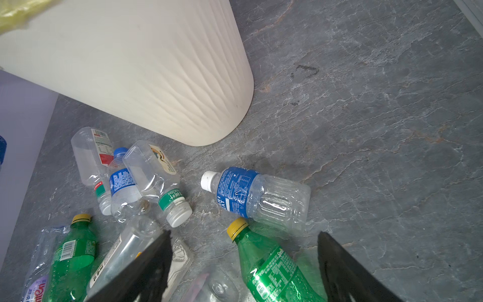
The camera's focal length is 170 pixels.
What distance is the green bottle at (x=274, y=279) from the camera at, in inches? 7.4 inches or so.
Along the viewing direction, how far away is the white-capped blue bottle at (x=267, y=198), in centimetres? 21.4 centimetres, roughly.
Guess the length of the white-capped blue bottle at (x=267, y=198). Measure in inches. I'd say 6.3 inches.
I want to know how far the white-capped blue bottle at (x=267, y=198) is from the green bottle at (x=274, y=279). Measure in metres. 0.081 metres or so.
